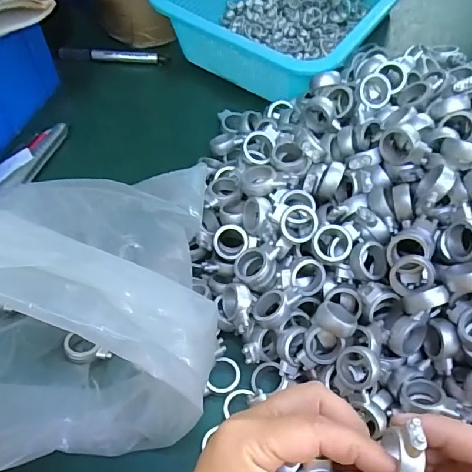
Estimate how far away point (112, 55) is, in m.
0.441
